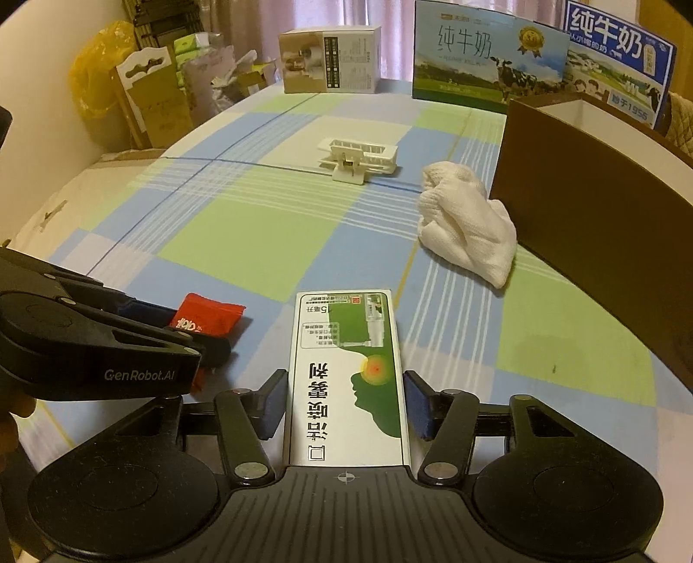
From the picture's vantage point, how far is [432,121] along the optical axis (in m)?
0.43

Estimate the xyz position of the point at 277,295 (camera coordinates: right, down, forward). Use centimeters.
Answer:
(-4.9, -0.3, 22.5)

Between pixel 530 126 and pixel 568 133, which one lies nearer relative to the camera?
pixel 568 133

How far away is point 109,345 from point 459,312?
19.8 cm

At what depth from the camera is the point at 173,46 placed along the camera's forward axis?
97.0 cm

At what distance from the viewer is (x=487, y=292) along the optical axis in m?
0.22

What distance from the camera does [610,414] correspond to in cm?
15.0

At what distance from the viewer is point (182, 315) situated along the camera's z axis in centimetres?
18.6

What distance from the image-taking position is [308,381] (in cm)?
13.4

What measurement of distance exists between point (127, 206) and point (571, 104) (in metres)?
0.56

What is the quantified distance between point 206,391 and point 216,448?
0.151ft

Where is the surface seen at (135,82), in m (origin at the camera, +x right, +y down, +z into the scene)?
(-0.831, -0.853, 0.853)

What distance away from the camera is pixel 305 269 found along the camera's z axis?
0.24 m

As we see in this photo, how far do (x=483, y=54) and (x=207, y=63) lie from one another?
1058mm

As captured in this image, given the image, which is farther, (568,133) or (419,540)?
(568,133)

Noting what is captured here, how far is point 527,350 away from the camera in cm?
18.8

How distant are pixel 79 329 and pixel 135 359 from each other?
0.02 metres

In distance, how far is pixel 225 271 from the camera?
0.794 ft

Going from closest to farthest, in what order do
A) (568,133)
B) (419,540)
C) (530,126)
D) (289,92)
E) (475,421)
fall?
(419,540), (475,421), (568,133), (530,126), (289,92)

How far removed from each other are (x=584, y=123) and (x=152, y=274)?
531 millimetres

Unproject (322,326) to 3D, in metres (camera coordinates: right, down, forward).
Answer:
(-0.011, 0.013, 0.153)

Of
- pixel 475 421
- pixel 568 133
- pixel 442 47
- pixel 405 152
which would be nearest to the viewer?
pixel 475 421
